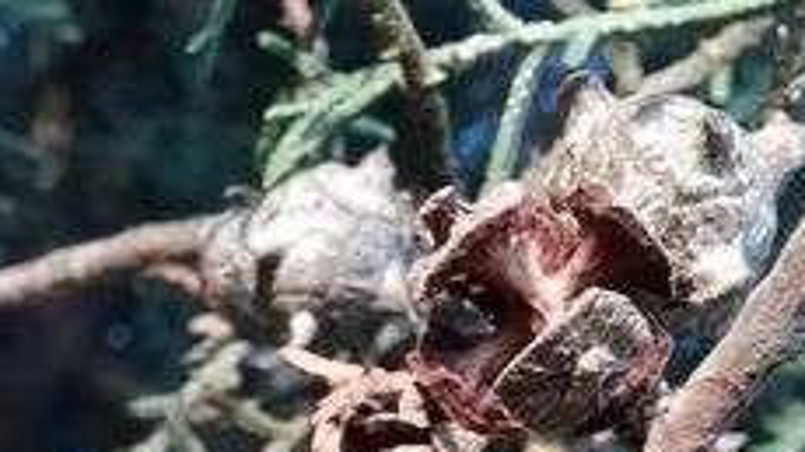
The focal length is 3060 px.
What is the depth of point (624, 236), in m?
0.24
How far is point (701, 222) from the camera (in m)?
0.25
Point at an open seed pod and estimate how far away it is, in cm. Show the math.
Pixel: (537, 310)
Edges: (421, 268), (663, 362)
Size in pixels = √((663 - 421)² + (362 - 268)²) = 260 px
True size ≈ 2.1 cm
Distance = focal length · true size / size in pixels = 3060 · 2.1 / 260 = 24.7 cm
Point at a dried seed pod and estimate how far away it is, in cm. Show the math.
Pixel: (677, 187)
Edges: (565, 92), (764, 261)
Size in pixels = √((764 - 565)² + (261 - 92)²) = 261 px
True size ≈ 2.1 cm
Distance = focal length · true size / size in pixels = 3060 · 2.1 / 261 = 24.6 cm
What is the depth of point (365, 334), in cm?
29.7
